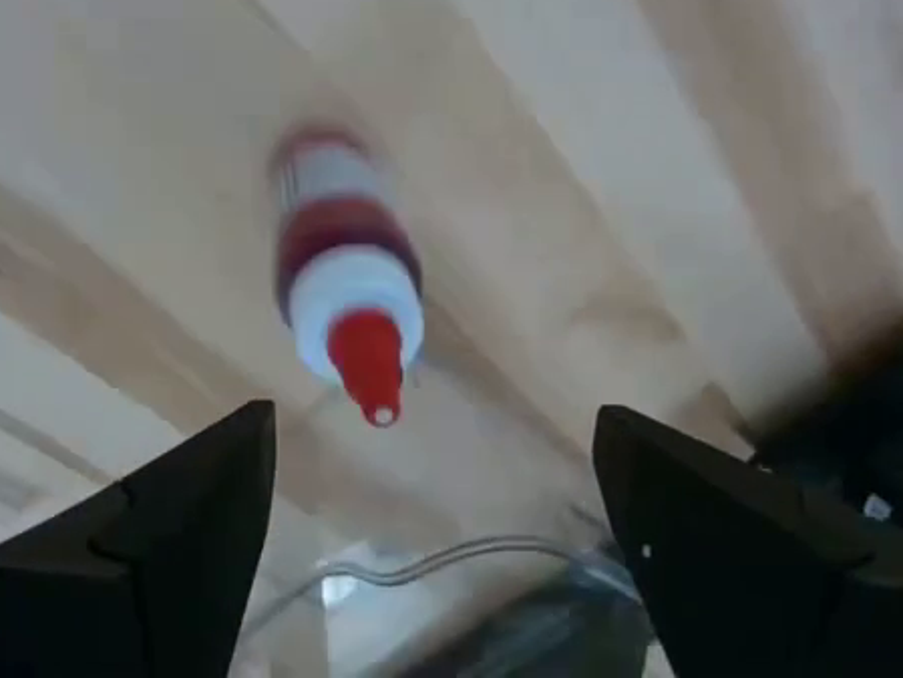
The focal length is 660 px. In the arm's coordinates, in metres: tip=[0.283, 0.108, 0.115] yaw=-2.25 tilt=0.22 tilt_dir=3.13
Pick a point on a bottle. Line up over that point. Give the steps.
Bottle: pixel (346, 276)
Going straight down, the gripper lands at: (409, 337)
Error right in the image ≈ -0.011 m
Error up in the image ≈ 0.010 m
Image right, in the arm's axes = (cos(yaw), sin(yaw)) = (cos(-2.25), sin(-2.25)) = (-0.628, -0.778)
Image up, in the arm's axes = (-sin(yaw), cos(yaw)) = (0.778, -0.628)
Move = error right · image right + error up · image up = -0.011 · (-0.628, -0.778) + 0.010 · (0.778, -0.628) = (0.015, 0.002) m
Target = tip + move = (0.283, 0.108) + (0.015, 0.002) = (0.298, 0.110) m
Length of the move = √(0.015² + 0.002²) = 0.015 m
Lined up already (within 0.02 m)? 0.015 < 0.02, so yes
